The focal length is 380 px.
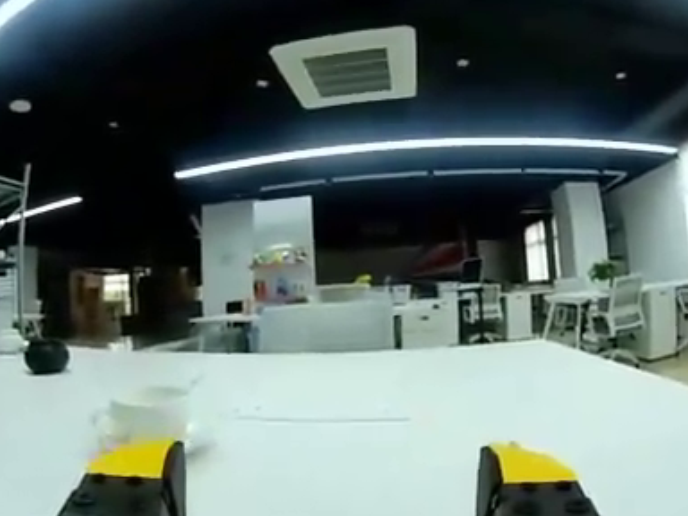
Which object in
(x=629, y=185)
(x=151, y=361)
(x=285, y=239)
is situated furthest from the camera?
(x=629, y=185)

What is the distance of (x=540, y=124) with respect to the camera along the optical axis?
349.1 centimetres

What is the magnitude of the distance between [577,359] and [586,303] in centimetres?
337.8

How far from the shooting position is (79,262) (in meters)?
4.719

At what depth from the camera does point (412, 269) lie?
538.8 cm

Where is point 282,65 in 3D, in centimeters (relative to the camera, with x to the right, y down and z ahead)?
(-40.7, -131.0, 230.8)

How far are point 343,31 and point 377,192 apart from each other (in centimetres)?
340.8

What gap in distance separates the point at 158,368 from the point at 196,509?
29.72 inches

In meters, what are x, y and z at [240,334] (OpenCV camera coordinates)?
(-1.333, 0.986, 4.721)

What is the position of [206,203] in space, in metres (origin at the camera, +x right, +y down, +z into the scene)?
(-2.161, -0.879, 5.686)

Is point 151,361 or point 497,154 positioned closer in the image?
point 151,361

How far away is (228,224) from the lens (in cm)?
562.2

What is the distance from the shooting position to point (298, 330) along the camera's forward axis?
122.3 cm

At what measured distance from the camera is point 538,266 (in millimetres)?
5407

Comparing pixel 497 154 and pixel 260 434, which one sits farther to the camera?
pixel 497 154

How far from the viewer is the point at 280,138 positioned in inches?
148.43

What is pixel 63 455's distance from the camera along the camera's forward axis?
1.018 feet

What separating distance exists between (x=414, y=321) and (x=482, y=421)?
2961 mm

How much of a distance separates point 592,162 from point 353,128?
12.064ft

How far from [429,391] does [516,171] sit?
5.332 m

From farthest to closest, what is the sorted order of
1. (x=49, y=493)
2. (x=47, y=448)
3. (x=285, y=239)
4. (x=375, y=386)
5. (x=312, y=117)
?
(x=285, y=239) > (x=312, y=117) > (x=375, y=386) > (x=47, y=448) > (x=49, y=493)

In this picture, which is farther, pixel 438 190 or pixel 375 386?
pixel 438 190

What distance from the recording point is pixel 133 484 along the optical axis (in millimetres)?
72
